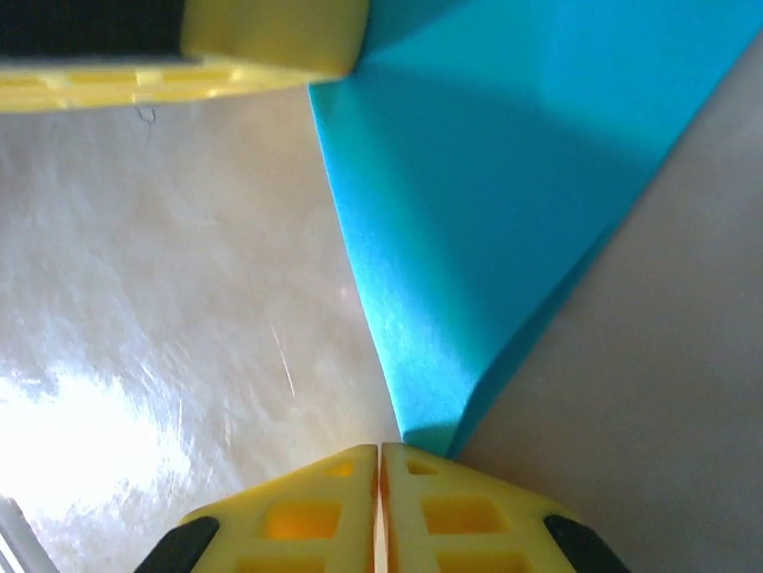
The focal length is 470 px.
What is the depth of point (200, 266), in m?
0.111
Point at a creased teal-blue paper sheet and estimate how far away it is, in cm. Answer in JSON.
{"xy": [496, 134], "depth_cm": 7.1}
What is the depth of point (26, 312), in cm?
15.7
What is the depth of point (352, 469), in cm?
7.9
